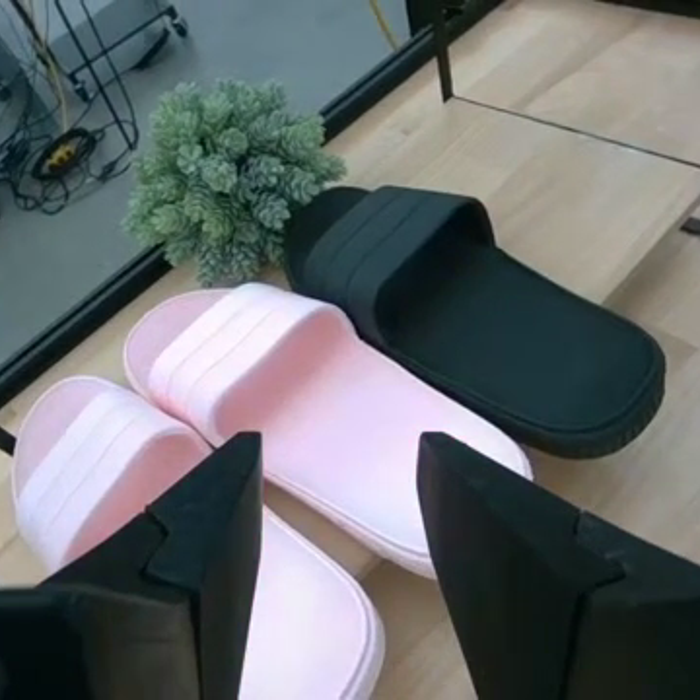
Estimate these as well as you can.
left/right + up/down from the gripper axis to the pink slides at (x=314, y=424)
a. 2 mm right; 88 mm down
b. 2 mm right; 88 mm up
a.
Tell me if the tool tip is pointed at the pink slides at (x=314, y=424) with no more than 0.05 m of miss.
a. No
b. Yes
a.
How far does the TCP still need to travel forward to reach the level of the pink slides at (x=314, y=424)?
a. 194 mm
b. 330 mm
a.
